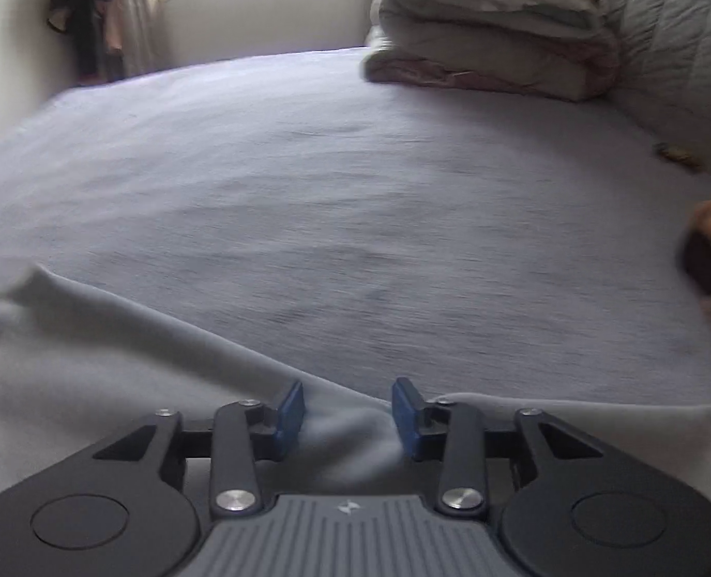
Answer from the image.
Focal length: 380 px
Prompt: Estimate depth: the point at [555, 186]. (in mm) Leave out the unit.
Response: 325

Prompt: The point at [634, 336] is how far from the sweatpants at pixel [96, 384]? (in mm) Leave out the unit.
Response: 301

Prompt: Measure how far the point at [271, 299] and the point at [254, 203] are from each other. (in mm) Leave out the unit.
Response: 127

